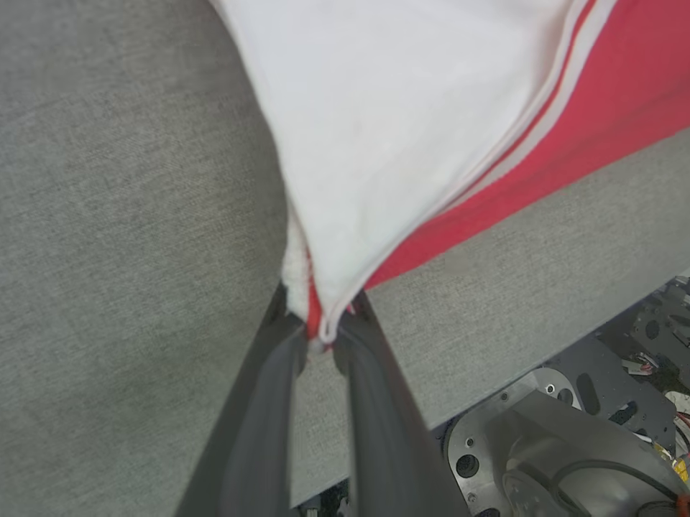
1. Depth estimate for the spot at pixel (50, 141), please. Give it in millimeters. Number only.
100
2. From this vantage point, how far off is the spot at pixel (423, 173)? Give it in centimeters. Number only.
12.9
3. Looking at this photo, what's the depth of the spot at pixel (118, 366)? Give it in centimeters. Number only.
11.7
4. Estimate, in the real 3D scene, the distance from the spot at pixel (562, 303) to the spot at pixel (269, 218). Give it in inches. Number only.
5.8
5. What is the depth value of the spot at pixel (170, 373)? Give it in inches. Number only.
4.8
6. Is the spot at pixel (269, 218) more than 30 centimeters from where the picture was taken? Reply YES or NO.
NO.
